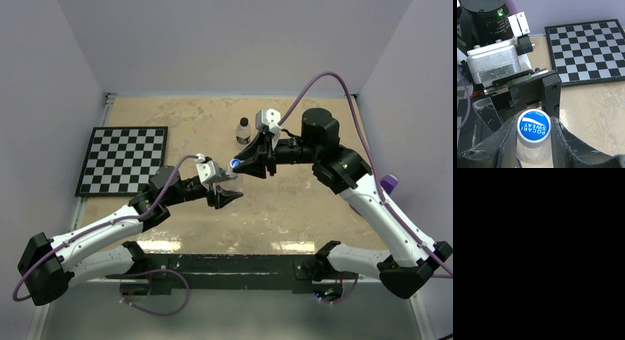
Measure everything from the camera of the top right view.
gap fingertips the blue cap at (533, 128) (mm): 12
